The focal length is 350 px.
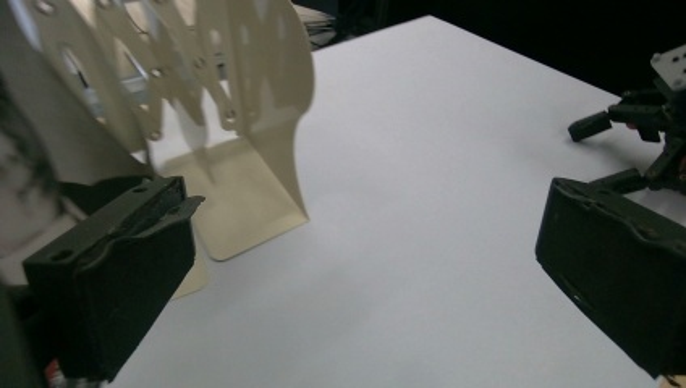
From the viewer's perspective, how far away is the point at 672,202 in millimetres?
353

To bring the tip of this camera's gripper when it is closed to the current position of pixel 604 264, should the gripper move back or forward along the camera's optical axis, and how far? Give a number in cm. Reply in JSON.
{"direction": "back", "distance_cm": 4.4}

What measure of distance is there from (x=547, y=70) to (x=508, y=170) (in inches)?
11.09

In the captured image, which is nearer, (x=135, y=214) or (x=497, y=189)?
(x=135, y=214)

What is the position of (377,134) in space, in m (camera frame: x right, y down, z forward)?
(0.041, -0.066, 0.399)

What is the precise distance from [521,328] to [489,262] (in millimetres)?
56

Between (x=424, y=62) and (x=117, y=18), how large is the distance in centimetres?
41.0

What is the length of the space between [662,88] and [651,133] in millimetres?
50

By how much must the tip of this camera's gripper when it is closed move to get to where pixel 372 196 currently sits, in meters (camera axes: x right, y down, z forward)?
(0.019, -0.004, 0.220)

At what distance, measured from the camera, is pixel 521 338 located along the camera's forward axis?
0.249 metres

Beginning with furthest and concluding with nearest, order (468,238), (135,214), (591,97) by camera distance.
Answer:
(591,97) > (468,238) > (135,214)

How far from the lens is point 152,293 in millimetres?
68

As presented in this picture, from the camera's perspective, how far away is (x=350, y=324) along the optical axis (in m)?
0.248

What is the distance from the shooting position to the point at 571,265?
7.5cm

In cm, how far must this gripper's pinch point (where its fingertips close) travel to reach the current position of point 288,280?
17.4

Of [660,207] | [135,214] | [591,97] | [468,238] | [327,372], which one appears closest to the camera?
[135,214]

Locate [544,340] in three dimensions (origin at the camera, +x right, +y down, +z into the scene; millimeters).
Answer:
(145, 105, 248)

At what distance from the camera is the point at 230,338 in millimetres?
235

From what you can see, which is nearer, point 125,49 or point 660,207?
point 125,49

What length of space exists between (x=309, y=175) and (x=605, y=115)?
34.2cm

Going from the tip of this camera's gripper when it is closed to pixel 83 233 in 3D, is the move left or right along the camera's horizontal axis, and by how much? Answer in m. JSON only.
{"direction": "left", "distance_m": 0.054}

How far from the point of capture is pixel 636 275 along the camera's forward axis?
62 millimetres

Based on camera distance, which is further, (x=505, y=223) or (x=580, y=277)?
(x=505, y=223)

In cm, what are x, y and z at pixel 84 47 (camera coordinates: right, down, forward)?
(-17.8, -10.1, 24.1)

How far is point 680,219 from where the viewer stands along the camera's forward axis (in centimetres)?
33.8

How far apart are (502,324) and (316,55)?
1.412ft

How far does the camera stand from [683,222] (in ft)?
1.098
